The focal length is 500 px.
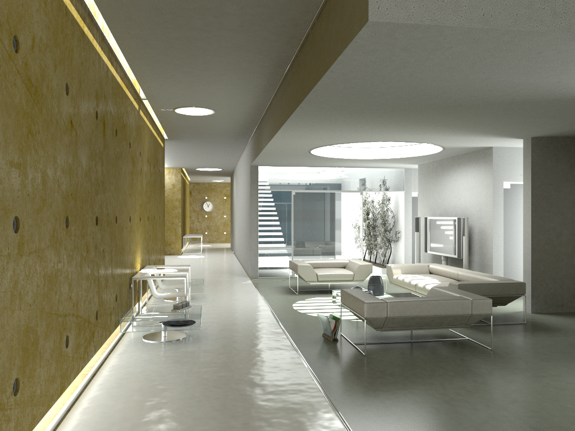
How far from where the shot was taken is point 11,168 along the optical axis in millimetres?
2692

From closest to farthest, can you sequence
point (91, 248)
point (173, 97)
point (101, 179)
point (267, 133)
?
point (91, 248) < point (101, 179) < point (173, 97) < point (267, 133)

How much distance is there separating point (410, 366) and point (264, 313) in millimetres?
3113

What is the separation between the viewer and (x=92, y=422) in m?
3.61

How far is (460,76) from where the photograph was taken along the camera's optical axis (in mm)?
4295

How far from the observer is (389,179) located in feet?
41.1

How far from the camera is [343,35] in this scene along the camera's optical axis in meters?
3.63

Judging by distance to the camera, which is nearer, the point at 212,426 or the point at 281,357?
the point at 212,426

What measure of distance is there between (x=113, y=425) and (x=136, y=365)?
1443 millimetres

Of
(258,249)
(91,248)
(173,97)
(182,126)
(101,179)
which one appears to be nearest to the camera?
(91,248)

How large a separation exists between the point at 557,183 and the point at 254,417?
6.29 metres

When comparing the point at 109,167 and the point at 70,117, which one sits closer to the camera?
the point at 70,117

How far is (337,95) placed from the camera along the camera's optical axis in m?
4.98

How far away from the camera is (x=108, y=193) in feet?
17.2

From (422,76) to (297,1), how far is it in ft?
4.06

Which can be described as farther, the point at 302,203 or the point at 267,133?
the point at 302,203

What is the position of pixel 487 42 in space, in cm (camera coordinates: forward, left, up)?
(345, -138, 120)

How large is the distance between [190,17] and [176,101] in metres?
3.44

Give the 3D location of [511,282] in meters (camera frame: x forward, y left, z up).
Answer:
(6.88, -3.09, -0.93)

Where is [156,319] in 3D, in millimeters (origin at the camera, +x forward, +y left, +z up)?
(5741, 1505, -1201)

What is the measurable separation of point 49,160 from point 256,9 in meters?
2.20

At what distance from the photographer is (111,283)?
5435 millimetres

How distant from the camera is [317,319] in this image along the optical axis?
722cm
